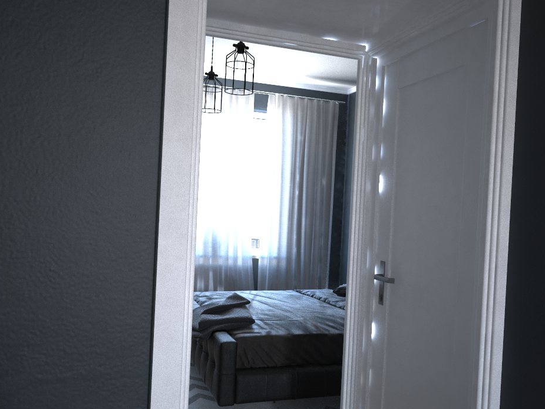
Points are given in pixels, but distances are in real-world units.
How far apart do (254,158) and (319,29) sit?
4.30 m

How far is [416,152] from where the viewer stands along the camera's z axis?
2297 mm

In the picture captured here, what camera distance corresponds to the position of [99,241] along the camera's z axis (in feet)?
4.39

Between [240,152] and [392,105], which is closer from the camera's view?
[392,105]

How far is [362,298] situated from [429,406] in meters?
0.63

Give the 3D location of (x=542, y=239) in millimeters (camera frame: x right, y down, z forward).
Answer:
(826, 107, 1587)

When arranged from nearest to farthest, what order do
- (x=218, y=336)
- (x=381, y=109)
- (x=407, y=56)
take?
(x=407, y=56) < (x=381, y=109) < (x=218, y=336)

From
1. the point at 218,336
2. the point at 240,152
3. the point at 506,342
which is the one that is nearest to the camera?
the point at 506,342

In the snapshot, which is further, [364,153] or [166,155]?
[364,153]

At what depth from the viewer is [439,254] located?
210 centimetres

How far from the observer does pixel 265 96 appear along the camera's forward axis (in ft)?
21.3

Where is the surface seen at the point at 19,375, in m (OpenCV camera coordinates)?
(-0.62, 0.42, 1.28)

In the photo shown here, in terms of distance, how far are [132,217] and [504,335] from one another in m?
1.25

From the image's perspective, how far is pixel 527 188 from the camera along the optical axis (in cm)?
165

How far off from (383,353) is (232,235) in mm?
3808

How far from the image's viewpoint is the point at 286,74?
20.4ft

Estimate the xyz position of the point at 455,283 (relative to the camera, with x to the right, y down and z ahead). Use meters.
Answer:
(0.71, 0.31, 2.00)

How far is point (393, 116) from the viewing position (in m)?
2.48

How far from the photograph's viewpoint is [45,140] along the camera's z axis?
4.26 feet

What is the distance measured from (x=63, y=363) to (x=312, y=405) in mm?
2740

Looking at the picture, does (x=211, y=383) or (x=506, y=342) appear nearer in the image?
(x=506, y=342)

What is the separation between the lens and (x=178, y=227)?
4.48ft

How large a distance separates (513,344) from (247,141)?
476 cm
